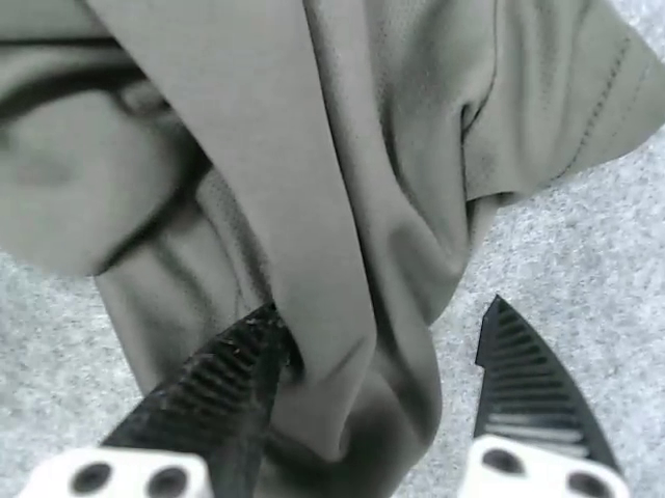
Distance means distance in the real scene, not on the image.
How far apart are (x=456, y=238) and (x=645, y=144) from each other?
6.9cm

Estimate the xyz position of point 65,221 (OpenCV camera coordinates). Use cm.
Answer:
(-7.3, -0.6, 13.2)

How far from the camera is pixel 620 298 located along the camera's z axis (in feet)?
0.54

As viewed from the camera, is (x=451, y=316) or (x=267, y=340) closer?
(x=267, y=340)

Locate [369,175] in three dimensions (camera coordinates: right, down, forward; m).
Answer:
(0.012, -0.019, 0.134)

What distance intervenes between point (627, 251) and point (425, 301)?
7.3 centimetres

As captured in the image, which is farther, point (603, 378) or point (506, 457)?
point (603, 378)

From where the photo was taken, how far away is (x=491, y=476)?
0.07 metres

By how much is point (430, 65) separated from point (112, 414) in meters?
0.15

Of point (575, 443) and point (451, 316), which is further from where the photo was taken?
point (451, 316)

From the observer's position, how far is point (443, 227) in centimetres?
14.5

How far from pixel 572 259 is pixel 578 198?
0.02m

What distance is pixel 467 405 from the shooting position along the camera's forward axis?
177 mm

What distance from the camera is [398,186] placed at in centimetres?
13.7

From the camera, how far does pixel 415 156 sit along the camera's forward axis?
0.14 metres

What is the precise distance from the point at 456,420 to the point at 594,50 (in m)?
0.13

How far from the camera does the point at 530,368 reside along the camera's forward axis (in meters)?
0.10

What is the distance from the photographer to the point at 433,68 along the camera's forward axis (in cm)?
13.4

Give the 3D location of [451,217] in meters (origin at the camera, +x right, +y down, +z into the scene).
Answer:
(0.038, -0.007, 0.144)

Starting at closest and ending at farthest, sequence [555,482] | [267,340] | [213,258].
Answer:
[555,482] < [267,340] < [213,258]

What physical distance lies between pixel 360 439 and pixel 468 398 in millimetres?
47

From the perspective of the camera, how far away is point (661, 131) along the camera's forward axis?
0.15 metres

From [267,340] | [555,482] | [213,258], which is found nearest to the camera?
[555,482]
